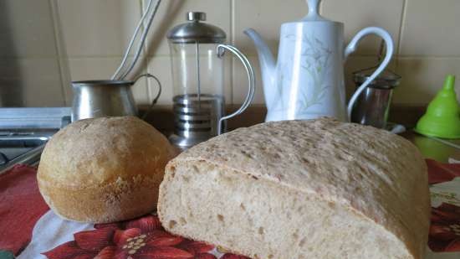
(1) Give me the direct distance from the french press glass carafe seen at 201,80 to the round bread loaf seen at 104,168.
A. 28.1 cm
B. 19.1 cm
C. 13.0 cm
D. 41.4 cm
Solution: A
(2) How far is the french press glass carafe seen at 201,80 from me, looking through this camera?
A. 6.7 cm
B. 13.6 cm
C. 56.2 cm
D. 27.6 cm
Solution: C
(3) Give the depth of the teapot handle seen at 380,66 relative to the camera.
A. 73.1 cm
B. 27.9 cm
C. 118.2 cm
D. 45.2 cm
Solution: D
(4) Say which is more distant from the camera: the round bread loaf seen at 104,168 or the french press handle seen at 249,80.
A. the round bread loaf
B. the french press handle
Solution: B
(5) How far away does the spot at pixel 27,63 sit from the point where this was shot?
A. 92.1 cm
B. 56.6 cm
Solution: B
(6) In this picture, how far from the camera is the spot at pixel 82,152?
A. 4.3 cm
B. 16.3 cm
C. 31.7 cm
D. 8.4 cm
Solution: C
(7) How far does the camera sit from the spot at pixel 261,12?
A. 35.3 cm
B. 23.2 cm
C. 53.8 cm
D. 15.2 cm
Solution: C
